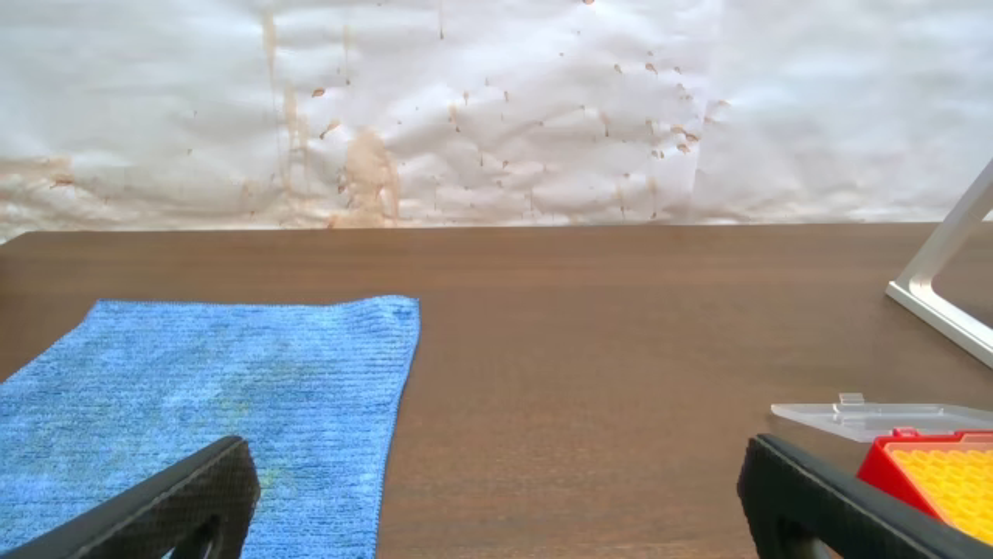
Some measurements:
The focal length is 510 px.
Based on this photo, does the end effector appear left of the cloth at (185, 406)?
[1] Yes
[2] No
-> [2] No
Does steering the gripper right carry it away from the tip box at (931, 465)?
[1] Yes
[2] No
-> [2] No
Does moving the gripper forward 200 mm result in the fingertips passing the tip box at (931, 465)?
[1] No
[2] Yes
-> [2] Yes
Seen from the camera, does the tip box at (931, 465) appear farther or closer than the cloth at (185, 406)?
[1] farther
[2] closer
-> [2] closer
